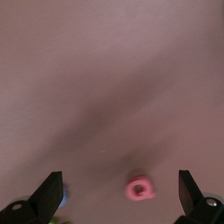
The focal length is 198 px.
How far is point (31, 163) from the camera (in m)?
0.246
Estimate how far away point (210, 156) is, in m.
0.262
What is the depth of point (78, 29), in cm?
21.1
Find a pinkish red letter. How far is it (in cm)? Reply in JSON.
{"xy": [141, 188], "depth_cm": 26.5}
